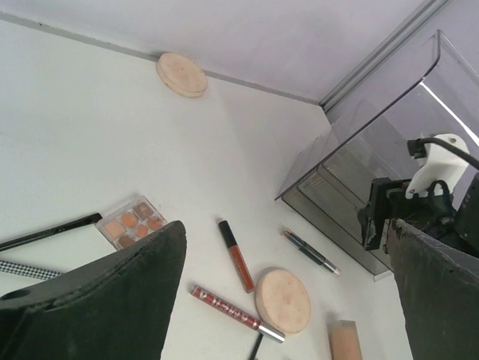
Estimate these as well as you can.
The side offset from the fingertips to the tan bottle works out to 8.0 cm right.
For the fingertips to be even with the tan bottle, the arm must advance 5.2 cm.
